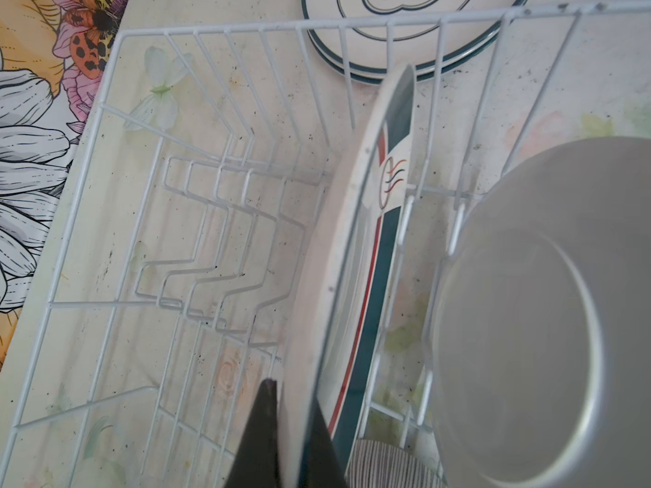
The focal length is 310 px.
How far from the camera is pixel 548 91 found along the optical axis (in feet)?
0.784

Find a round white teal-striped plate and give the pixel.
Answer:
(363, 250)

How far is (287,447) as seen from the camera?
6.7 centimetres

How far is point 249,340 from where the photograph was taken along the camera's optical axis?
286 millimetres

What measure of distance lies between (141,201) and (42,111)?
18.5 cm

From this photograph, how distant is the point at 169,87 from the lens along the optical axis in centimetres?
33.9

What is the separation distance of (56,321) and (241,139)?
31.7cm

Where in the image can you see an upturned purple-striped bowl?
(392, 473)

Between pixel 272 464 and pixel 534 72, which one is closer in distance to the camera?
pixel 272 464

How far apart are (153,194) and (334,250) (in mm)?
335

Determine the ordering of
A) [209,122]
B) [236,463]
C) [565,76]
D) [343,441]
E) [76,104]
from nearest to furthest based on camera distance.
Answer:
[236,463] < [343,441] < [565,76] < [209,122] < [76,104]

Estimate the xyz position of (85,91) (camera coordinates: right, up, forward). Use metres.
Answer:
(-0.335, 0.198, 0.385)

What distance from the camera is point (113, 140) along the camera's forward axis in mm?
356

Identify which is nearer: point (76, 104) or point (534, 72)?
point (534, 72)

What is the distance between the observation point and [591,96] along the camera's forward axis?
0.764 ft

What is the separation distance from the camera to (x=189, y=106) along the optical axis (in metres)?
0.329

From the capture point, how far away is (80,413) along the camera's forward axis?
0.335 meters

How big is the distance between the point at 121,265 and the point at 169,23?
0.281 m

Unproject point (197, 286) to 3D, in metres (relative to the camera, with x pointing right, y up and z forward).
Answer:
(-0.131, -0.040, 0.308)
